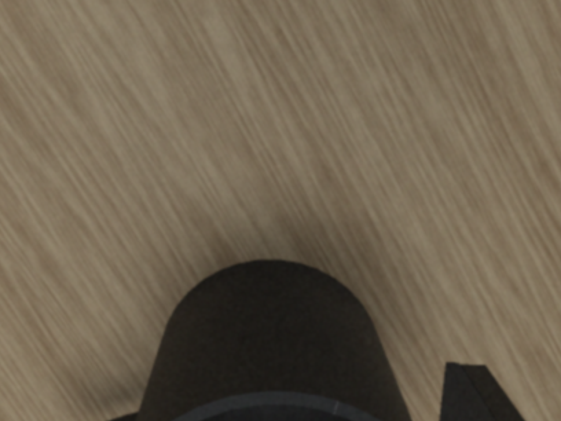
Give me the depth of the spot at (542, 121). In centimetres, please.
21.3 centimetres, roughly.

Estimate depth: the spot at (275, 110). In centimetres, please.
Estimated at 20.9 centimetres.

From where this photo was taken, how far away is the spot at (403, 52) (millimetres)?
The depth is 206 millimetres.

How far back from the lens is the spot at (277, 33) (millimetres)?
Somewhere near 203 millimetres.

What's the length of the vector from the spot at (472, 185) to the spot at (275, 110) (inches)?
2.6 inches or so.

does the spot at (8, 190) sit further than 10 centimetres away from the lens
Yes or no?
yes

